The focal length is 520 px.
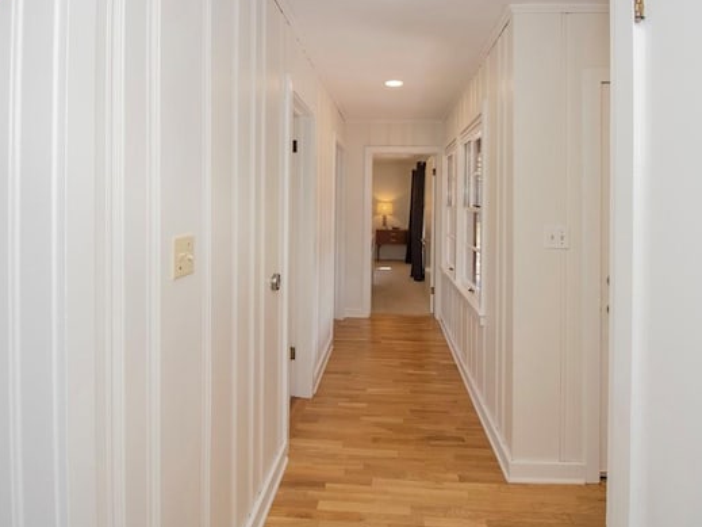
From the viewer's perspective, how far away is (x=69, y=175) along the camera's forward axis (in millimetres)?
901

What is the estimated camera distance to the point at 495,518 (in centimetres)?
231

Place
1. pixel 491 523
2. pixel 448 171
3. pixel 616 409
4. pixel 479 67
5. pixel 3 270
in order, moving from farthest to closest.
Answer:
pixel 448 171 > pixel 479 67 > pixel 491 523 > pixel 616 409 > pixel 3 270

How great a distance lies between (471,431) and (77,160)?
9.48ft

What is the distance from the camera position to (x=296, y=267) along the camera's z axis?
3.83 meters

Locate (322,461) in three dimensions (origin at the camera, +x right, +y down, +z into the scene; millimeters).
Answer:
(-153, 1066, 2819)

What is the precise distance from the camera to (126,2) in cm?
106

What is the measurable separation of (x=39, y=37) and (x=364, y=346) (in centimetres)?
450

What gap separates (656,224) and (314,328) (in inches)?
124

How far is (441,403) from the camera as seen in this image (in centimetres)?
370

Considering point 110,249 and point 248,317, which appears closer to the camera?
point 110,249

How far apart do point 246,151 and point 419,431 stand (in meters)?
2.08

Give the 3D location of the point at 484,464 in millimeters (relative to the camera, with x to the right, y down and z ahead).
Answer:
(724, 1081, 2806)

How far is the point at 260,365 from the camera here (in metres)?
2.25

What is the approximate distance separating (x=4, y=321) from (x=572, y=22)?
269 cm

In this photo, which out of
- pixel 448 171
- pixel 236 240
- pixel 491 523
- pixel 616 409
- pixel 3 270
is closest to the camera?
pixel 3 270

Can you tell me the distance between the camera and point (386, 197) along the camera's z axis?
12901 millimetres

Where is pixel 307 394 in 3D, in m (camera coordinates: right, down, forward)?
(-0.31, 0.94, 3.76)

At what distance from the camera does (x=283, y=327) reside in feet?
8.86

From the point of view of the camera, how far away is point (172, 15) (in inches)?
50.7

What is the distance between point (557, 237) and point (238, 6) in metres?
1.81

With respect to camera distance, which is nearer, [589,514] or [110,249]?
[110,249]

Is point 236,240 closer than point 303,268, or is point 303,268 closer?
point 236,240
